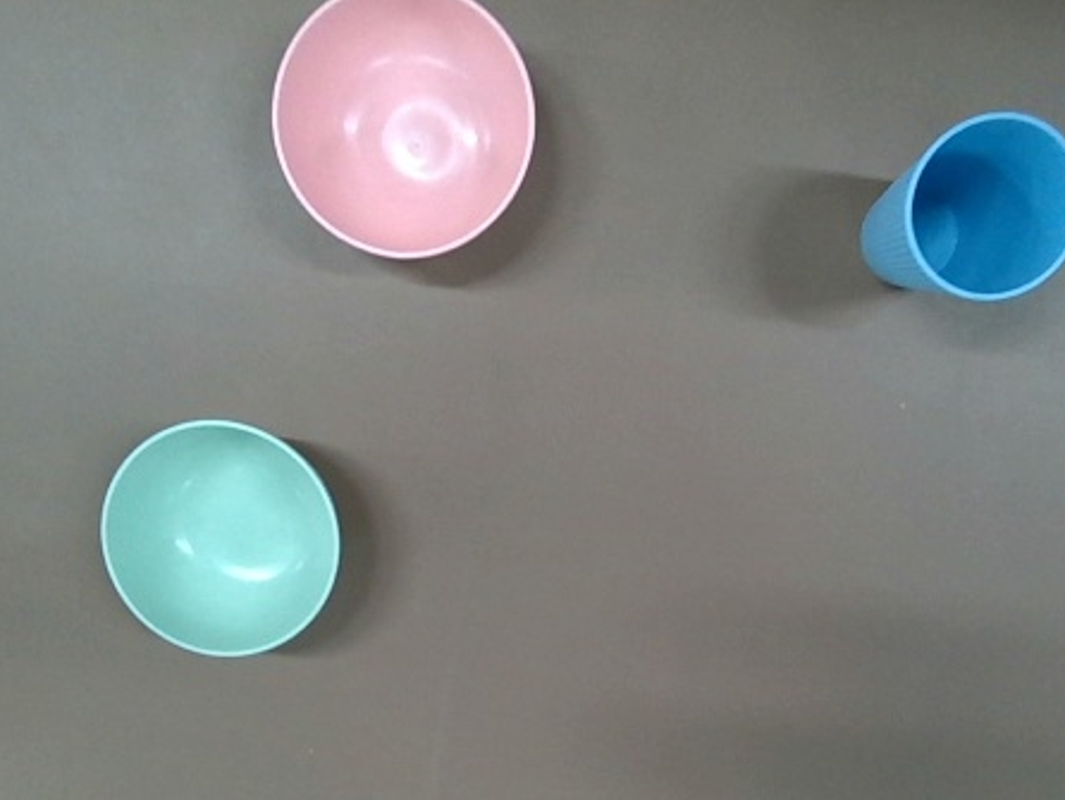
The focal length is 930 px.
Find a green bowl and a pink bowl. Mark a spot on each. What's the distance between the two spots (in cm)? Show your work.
Green bowl: pixel (220, 528), depth ≈ 56.5 cm
Pink bowl: pixel (399, 103), depth ≈ 51.3 cm
Difference across the image ≈ 26.4 cm
Depth difference = 56.5 − 51.3 = 5.2 cm
Straight-line distance = √(difference across the image² + depth difference²) = √(26.4² + 5.2²) = 26.9 cm
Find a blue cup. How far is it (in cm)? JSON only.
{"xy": [980, 223], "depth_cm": 49.7}
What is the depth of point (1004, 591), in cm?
56.1
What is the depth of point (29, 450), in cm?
56.5
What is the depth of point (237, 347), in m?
0.549
